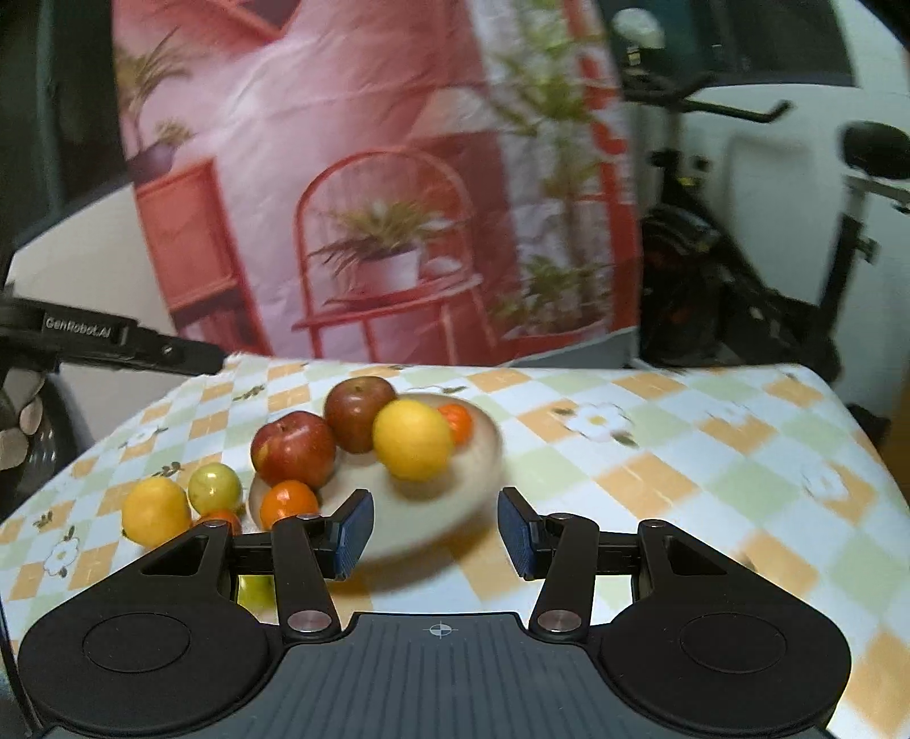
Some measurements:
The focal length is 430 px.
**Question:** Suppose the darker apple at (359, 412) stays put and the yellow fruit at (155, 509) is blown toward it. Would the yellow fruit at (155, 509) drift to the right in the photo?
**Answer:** yes

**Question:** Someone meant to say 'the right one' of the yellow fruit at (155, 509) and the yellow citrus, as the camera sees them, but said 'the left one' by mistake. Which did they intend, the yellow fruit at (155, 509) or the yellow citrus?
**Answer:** the yellow citrus

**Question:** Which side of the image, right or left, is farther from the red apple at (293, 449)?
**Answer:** right

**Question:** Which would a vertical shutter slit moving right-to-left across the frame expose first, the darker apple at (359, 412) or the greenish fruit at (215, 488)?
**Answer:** the darker apple

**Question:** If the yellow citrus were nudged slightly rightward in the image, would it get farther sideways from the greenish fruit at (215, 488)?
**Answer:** yes

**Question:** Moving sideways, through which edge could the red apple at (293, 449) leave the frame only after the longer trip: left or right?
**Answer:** right

